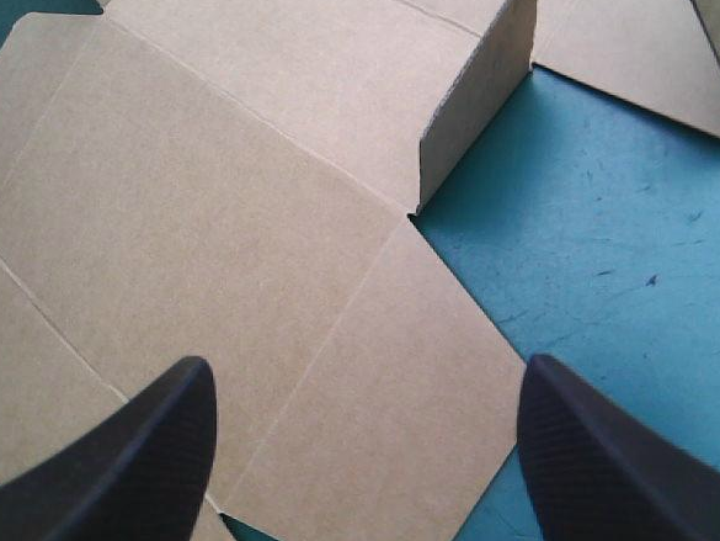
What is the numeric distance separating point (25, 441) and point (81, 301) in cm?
9.0

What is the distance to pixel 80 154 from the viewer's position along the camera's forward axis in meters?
0.397

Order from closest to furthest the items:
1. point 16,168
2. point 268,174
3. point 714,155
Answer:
point 714,155, point 268,174, point 16,168

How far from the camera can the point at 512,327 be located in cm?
27.8

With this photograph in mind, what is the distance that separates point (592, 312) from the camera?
0.267 m

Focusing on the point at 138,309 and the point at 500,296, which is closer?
the point at 500,296

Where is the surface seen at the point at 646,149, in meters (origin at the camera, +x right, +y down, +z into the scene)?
(0.127, -0.054, 0.270)

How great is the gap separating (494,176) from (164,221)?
0.195 metres

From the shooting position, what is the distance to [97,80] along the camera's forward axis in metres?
0.403

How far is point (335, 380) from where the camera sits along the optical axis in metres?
0.303

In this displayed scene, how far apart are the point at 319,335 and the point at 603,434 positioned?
8.98 inches

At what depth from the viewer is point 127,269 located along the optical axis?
1.203ft

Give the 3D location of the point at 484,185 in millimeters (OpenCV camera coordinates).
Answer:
(60, -41, 295)

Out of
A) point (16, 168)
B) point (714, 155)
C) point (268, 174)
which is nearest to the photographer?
point (714, 155)

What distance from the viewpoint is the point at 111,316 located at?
0.365 m

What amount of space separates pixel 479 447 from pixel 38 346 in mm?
276

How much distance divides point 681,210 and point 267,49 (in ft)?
0.781

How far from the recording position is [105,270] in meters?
0.373

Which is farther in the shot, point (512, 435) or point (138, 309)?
point (138, 309)

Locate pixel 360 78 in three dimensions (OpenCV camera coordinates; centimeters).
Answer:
(0.0, -10.5, 32.9)

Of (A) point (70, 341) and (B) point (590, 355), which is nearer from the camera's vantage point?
(B) point (590, 355)

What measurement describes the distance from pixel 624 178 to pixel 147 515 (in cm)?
24.6

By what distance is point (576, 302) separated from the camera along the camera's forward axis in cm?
27.0
